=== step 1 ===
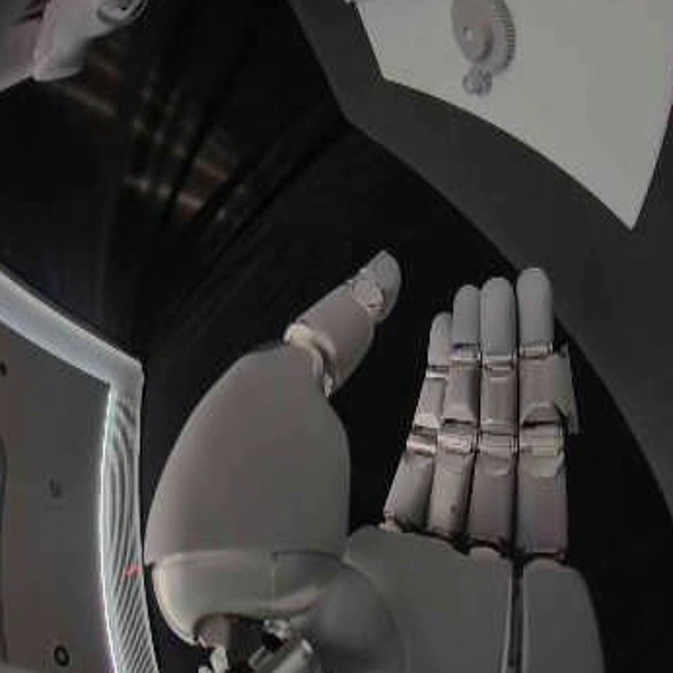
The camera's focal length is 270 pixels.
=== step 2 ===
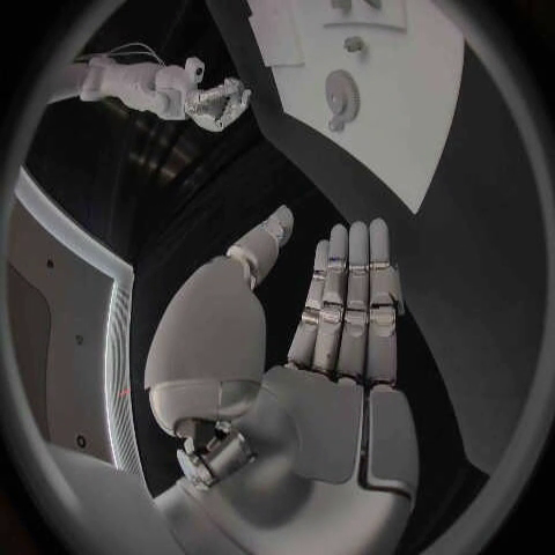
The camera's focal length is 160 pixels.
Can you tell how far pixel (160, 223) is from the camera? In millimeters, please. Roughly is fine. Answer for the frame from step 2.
About 1245 mm.
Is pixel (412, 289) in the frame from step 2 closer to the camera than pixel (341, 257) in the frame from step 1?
Yep.
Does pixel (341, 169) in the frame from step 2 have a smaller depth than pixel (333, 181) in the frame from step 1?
Yep.
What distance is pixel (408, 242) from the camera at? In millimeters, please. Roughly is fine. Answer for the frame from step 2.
About 199 mm.
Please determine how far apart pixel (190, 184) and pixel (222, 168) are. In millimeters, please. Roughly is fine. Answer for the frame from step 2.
About 310 mm.
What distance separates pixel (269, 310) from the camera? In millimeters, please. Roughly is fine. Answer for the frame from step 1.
About 1026 mm.
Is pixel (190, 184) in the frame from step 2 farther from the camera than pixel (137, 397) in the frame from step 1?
Nope.
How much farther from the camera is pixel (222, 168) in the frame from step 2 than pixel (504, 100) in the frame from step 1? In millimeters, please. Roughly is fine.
1016 mm.
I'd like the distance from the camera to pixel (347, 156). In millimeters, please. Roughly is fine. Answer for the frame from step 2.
About 230 mm.
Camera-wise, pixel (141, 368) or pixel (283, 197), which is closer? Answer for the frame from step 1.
Pixel (283, 197).
